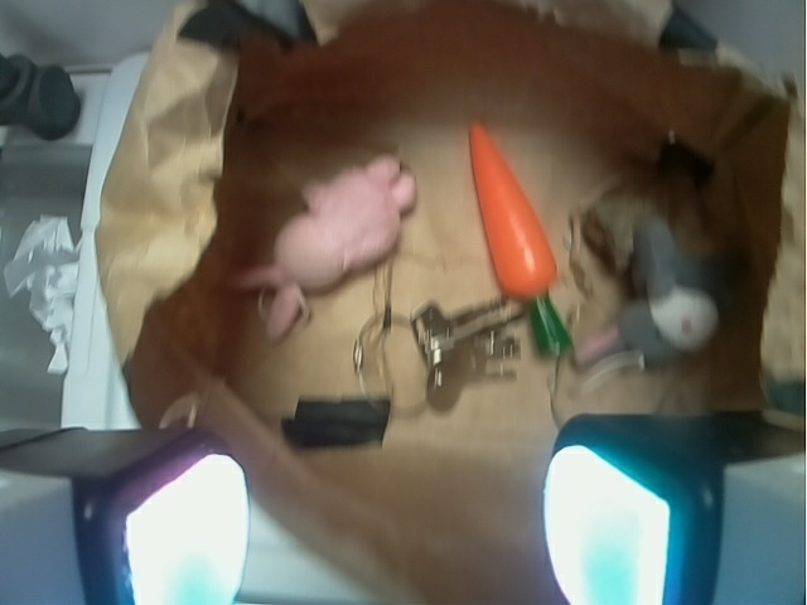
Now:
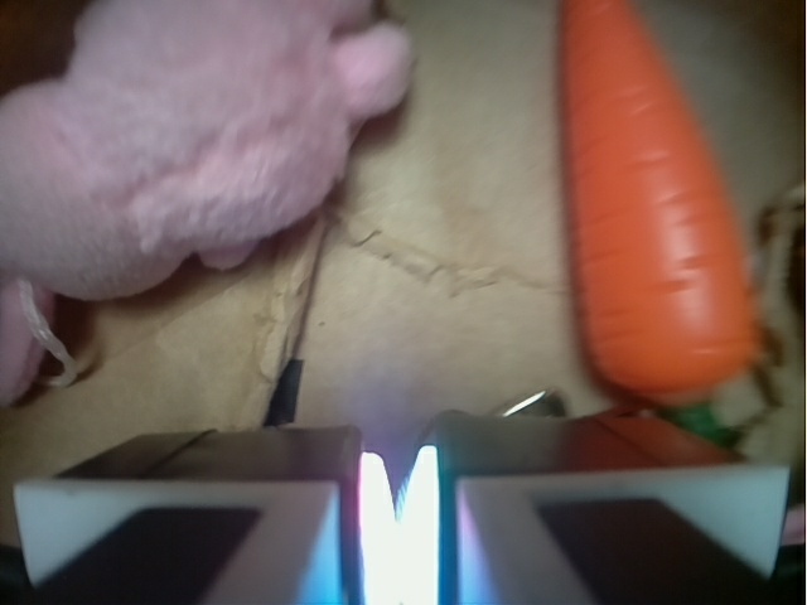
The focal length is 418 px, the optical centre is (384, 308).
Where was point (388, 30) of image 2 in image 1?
[406, 175]
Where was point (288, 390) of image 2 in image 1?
[387, 315]
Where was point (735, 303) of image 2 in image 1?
[541, 255]
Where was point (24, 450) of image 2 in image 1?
[281, 358]
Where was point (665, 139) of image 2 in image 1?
[510, 202]
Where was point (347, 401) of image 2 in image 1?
[410, 317]
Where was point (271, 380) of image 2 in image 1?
[381, 311]
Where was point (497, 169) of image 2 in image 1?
[454, 218]
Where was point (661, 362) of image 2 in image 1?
[520, 279]
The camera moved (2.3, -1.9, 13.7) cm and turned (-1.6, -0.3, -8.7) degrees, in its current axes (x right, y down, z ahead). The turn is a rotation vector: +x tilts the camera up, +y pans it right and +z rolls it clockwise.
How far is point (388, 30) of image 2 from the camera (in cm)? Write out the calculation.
Match in image 1: (406, 175)
Lens distortion: too large to triangulate
Depth by eye ≈ 7.5 cm
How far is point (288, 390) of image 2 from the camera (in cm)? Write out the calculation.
Match in image 1: (387, 315)
Lens distortion: small
Corrected for the turn = (387, 315) rotated by (1.6, 0.3, 8.7) degrees = (389, 304)
Disparity in x = 389 - 288 = 101 px
Pixels from centre = 389 - 384 = 5 px
Depth = (focal length · move right - pixels from centre · move ahead) / disparity = (418 · 2.3 - 5 · 13.7) / 101 = (961.4 - 68.5) / 101 = 892.9 / 101 = 8.8 cm
